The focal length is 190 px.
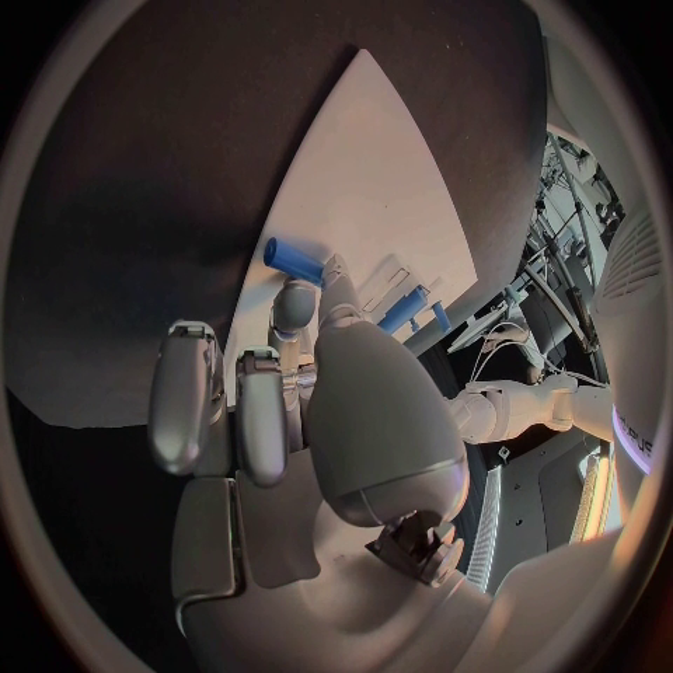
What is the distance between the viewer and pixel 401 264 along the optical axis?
0.15 m

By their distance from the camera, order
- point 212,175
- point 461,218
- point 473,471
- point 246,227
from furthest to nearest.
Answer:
point 473,471 > point 461,218 > point 246,227 > point 212,175

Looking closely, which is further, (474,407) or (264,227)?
(474,407)

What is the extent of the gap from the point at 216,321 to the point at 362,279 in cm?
13.1

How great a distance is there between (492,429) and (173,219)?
51.8cm

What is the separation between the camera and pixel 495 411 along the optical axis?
0.977 ft

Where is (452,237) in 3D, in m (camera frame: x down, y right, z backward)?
(-0.084, 0.129, -0.167)

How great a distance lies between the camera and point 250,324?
6.10 inches

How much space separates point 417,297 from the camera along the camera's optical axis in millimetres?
179

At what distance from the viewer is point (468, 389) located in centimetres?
35.7

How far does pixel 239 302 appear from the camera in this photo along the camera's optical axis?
0.13 metres

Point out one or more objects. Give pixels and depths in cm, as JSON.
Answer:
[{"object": "blue cylinder", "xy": [296, 258], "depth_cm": 10.7}]

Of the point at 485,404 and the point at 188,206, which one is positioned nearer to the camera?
the point at 188,206

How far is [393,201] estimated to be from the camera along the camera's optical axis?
111mm

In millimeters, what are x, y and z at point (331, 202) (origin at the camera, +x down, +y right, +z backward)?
(-62, 0, -98)

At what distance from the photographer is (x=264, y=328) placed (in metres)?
0.17

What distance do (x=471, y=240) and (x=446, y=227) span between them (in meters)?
0.08
